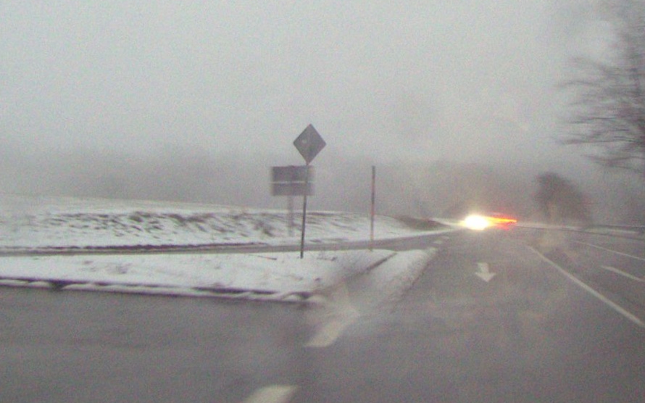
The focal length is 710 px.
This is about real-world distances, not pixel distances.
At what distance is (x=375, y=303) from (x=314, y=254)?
499 cm

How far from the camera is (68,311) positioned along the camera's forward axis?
10814 mm

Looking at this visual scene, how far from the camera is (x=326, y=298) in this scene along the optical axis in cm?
987

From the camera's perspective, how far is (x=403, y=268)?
14.8m

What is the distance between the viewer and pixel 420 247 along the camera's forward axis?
71.5ft

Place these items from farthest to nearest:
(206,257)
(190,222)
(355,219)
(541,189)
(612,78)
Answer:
(541,189) > (355,219) > (612,78) > (190,222) > (206,257)

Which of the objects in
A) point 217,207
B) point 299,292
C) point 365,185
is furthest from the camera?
point 217,207

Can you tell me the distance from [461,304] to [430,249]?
37.7 ft

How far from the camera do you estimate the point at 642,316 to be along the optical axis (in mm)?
9193

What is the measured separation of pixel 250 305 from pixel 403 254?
8514mm

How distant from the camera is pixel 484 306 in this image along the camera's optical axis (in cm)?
982

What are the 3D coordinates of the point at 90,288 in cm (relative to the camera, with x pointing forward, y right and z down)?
(1087, -349, 127)

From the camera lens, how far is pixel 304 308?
10195 millimetres

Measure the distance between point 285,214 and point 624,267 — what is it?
2373cm

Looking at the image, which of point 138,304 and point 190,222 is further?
point 190,222

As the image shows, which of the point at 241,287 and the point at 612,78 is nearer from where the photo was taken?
the point at 241,287

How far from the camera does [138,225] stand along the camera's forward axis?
26.1 meters

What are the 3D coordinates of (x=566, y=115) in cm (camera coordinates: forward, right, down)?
(4010, 1386, -471)

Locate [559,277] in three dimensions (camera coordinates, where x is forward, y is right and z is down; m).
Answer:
(13.59, 4.55, 1.41)

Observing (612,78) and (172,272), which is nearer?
(172,272)

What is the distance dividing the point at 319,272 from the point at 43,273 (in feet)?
14.2

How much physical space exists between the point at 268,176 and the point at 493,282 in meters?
21.3

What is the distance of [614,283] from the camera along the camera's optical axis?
1268 centimetres
